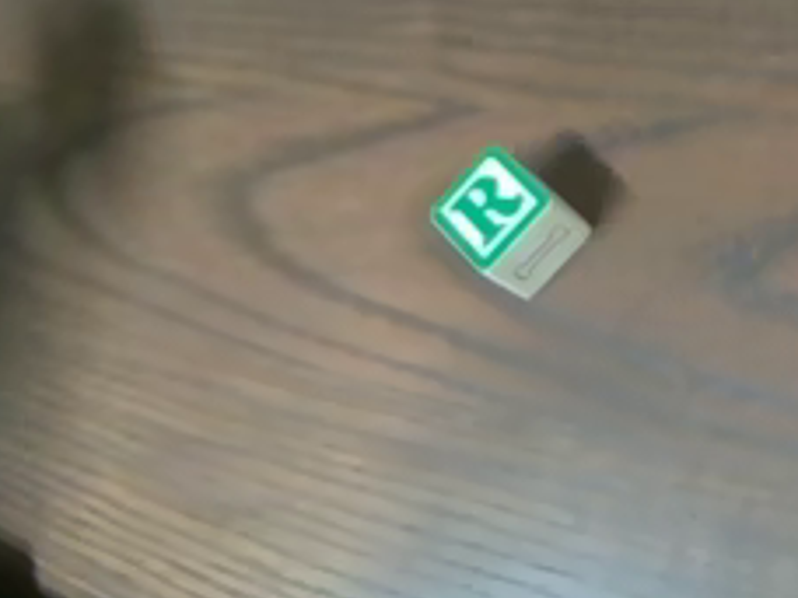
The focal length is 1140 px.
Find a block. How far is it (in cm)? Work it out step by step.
Position in the image: (512, 225)
Endpoints: (460, 182), (559, 271)
Apparent span = sqrt((559 - 460)^2 + (271 - 182)^2) = 133 px
True span ≈ 4.1 cm
Distance = focal length * true span / apparent span = 1140 * 4.1 / 133 = 35.1 cm
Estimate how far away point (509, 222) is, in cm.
32.6
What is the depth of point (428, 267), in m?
0.372
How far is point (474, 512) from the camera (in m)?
0.338
